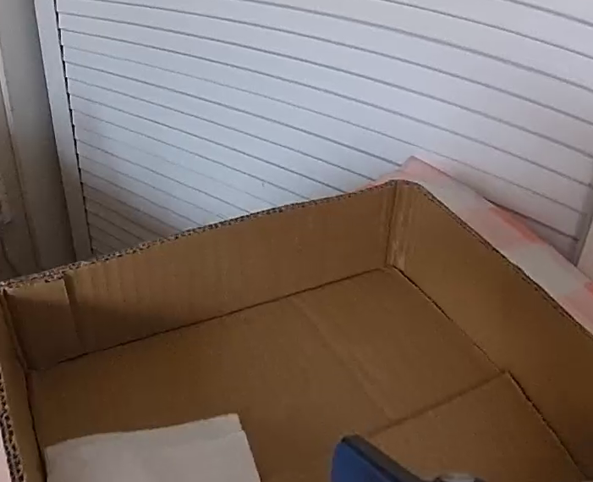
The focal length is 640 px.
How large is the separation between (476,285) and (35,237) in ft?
2.69

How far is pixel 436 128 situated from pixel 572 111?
0.12 m

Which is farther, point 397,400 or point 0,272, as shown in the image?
point 0,272

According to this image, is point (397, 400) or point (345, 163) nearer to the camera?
point (397, 400)

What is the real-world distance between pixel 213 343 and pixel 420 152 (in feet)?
0.97

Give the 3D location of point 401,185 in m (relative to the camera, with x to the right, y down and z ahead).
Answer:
(0.063, -0.033, 0.375)

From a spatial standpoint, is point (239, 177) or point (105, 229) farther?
point (105, 229)

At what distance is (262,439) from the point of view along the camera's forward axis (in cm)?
28.7

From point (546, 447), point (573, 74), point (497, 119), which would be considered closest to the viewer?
point (546, 447)

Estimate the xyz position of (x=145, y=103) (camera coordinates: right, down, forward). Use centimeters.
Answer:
(-18.2, -17.1, 75.3)

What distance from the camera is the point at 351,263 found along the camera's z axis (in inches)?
15.27

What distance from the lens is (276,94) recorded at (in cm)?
62.3

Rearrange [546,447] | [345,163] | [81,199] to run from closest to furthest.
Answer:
[546,447] → [345,163] → [81,199]

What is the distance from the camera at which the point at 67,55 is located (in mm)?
801

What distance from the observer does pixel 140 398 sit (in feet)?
0.99

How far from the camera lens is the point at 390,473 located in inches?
4.50

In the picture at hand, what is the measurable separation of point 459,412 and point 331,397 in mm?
67

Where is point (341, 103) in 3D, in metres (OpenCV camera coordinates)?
(0.044, -0.126, 0.579)

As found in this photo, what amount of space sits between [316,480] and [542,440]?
11.8cm

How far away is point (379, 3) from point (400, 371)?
32.1 centimetres

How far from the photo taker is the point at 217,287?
0.34 metres

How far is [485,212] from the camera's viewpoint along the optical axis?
0.49 m

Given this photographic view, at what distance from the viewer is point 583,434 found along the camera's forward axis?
27.4cm
